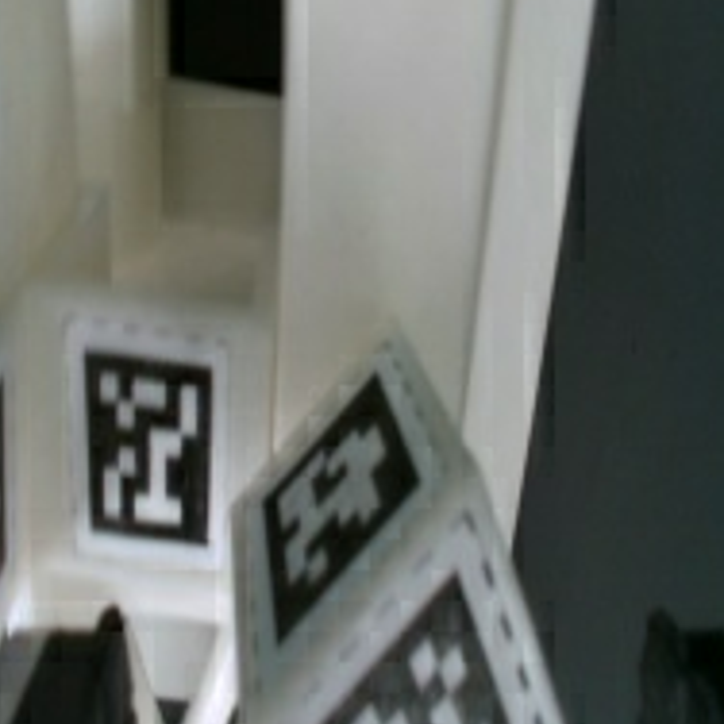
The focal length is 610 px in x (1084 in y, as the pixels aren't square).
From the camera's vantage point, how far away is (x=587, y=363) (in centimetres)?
21.3

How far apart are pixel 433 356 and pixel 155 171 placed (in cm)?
11.4

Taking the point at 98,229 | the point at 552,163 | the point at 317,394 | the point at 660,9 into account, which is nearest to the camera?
the point at 317,394

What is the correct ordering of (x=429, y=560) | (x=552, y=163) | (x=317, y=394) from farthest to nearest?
(x=552, y=163) → (x=317, y=394) → (x=429, y=560)

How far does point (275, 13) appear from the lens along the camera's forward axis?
17.9cm

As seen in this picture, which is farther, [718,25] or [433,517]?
[718,25]

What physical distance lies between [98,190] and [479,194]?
0.076 m

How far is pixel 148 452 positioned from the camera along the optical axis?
0.100 meters

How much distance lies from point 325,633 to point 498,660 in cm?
1.9

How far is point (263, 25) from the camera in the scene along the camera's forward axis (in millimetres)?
179

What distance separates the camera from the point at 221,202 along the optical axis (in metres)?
0.188

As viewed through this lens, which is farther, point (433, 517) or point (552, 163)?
point (552, 163)

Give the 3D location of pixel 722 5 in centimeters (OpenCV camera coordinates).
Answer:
(10.9, -6.1, 18.8)

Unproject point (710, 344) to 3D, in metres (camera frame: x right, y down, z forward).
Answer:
(0.120, -0.003, 0.215)

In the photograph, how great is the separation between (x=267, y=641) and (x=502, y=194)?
0.373 ft

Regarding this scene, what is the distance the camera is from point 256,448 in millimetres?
101

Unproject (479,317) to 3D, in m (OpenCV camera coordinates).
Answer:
(0.033, -0.007, 0.173)

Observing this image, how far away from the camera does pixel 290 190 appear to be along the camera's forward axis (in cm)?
9.0

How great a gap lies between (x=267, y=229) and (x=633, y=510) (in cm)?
14.6

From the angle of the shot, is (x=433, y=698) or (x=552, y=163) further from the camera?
(x=552, y=163)

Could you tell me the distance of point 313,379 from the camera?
9.8 centimetres

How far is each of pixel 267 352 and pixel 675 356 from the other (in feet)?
0.562

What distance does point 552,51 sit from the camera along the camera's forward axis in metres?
0.156
